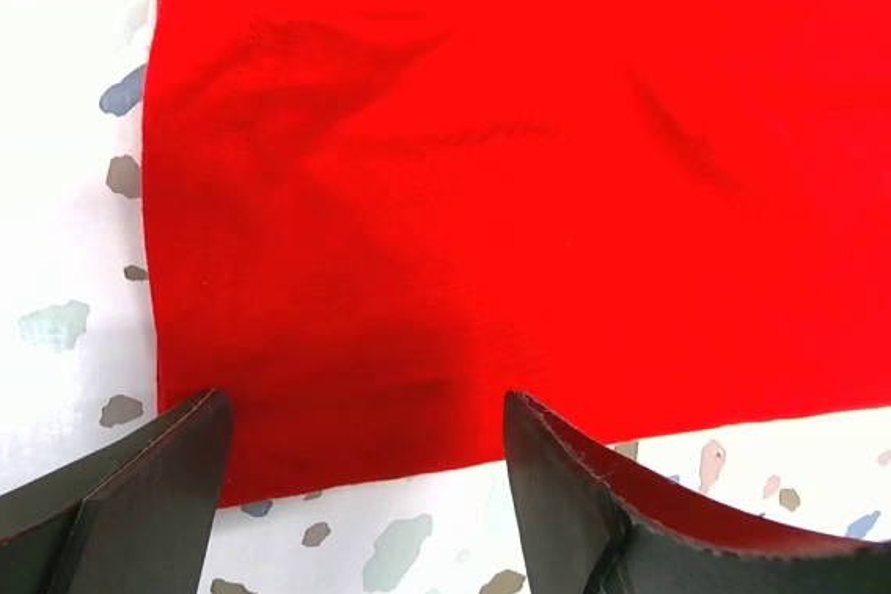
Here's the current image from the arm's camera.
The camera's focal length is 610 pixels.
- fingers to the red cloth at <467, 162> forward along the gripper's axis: 0.056m
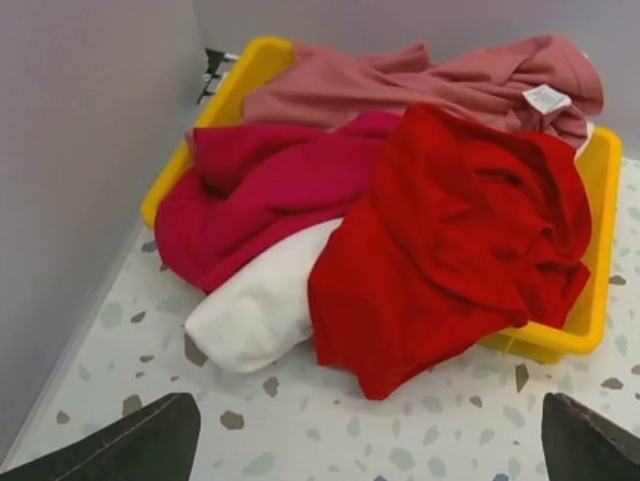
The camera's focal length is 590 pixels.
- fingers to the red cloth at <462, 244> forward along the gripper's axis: 0.214m
